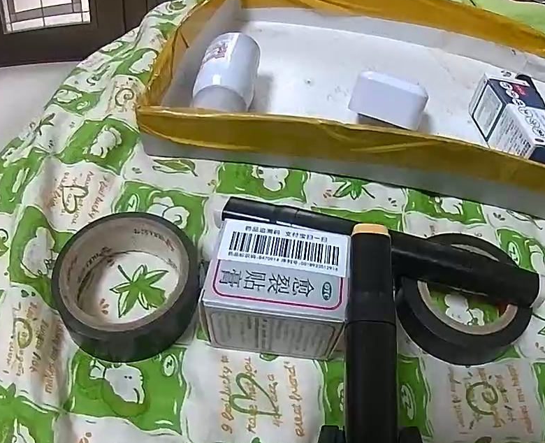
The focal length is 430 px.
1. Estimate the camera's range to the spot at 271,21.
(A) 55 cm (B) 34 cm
(B) 34 cm
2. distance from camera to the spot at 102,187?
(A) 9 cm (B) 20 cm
(B) 20 cm
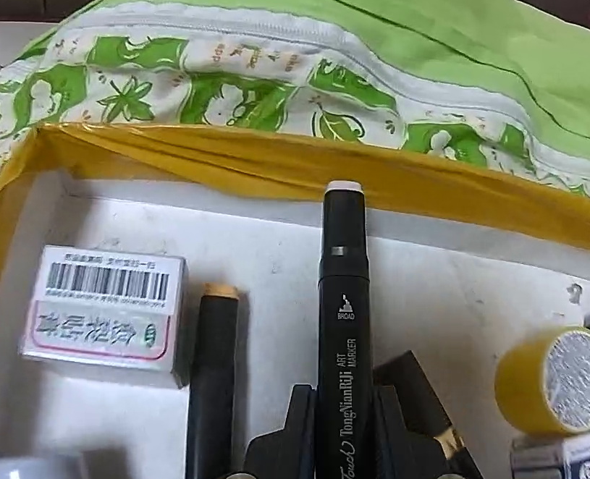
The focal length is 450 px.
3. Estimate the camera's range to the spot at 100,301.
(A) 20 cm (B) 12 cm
(B) 12 cm
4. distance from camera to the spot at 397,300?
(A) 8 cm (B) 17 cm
(B) 17 cm
